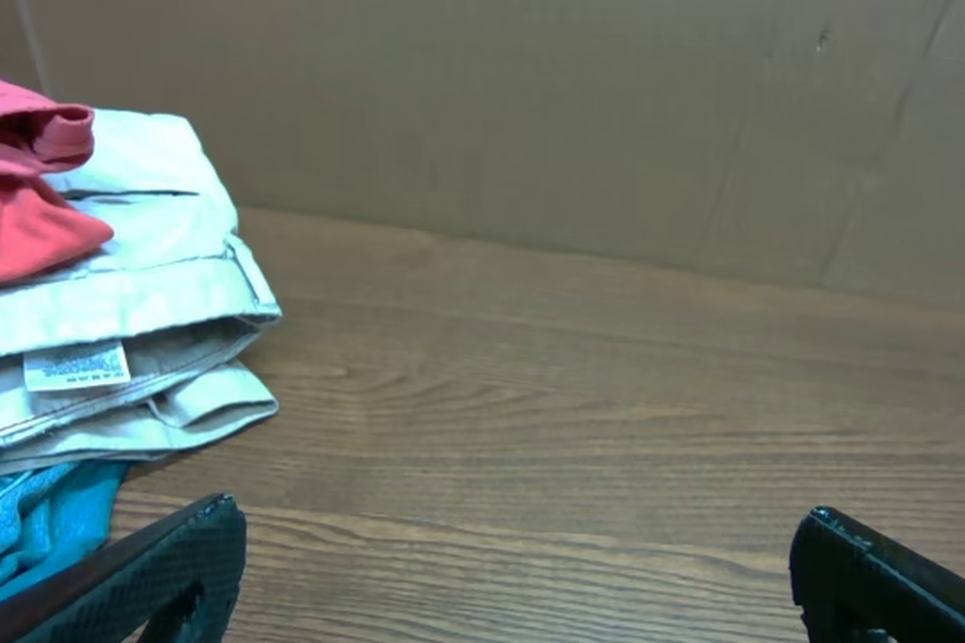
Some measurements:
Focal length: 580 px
The sideways direction that takes the gripper away from the small white label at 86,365 is right.
For the small white label versus the blue fabric at 27,517 in the camera frame, the vertical direction is up.
to line up with the gripper, the blue fabric at 27,517 should go in the frame to the right.
